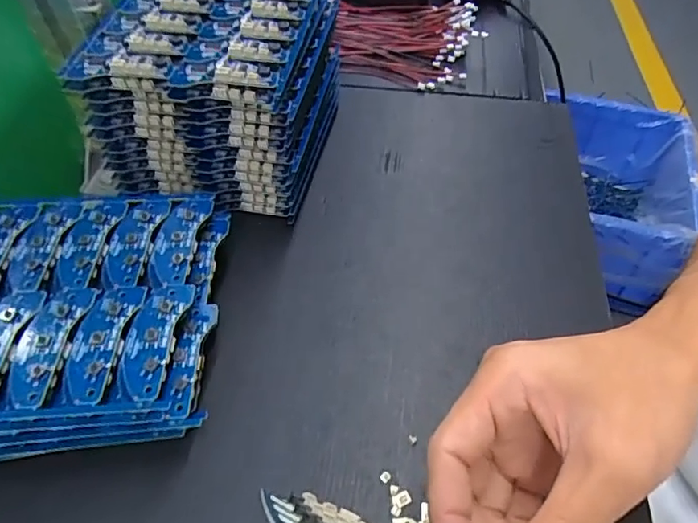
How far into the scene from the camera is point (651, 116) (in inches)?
45.01

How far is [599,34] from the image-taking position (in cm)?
171.6

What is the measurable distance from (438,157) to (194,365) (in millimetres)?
264

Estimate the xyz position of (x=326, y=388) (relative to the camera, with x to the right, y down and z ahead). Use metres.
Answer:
(-0.012, 0.074, 0.323)

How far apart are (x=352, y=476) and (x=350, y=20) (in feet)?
1.460

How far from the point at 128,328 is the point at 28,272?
71 mm

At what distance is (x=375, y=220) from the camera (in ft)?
1.313

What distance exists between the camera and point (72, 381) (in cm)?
27.4

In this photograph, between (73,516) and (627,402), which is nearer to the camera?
(627,402)

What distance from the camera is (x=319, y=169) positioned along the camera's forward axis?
1.433ft

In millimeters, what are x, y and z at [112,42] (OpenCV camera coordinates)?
(-152, -144, 338)

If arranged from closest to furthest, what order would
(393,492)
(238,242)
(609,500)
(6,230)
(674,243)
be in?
(609,500)
(393,492)
(6,230)
(238,242)
(674,243)

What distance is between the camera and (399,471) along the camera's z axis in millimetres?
294

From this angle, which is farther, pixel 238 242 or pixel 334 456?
pixel 238 242

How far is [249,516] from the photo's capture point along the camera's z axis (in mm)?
282

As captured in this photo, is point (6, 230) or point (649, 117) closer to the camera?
point (6, 230)

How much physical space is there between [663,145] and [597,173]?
0.184 metres

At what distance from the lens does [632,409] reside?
0.183 m

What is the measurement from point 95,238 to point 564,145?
37.7 cm

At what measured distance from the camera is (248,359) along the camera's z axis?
0.332 m

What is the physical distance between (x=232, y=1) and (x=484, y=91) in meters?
0.251

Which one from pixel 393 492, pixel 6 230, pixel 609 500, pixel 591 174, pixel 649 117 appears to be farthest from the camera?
pixel 591 174

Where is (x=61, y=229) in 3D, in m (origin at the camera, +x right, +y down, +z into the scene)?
(-0.169, -0.021, 0.326)
